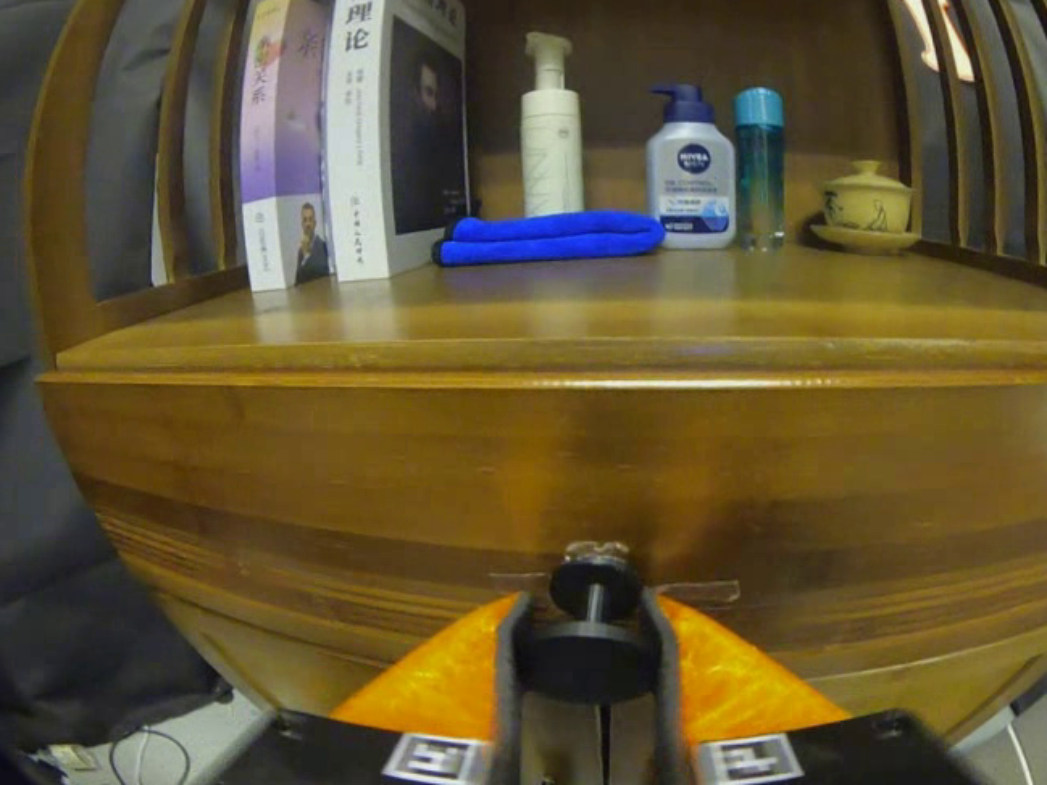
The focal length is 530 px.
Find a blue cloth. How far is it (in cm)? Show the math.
Pixel: (549, 239)
Endpoints: (443, 244), (664, 230)
Apparent span = sqrt((664 - 443)**2 + (244 - 230)**2) = 221 px
True span ~ 13.1 cm
Depth = focal length * true span / apparent span = 530 * 13.1 / 221 = 31.4 cm
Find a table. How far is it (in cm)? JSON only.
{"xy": [618, 316], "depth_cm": 15.1}
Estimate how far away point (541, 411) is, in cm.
12.6
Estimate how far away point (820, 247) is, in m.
0.385
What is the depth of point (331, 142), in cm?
24.0
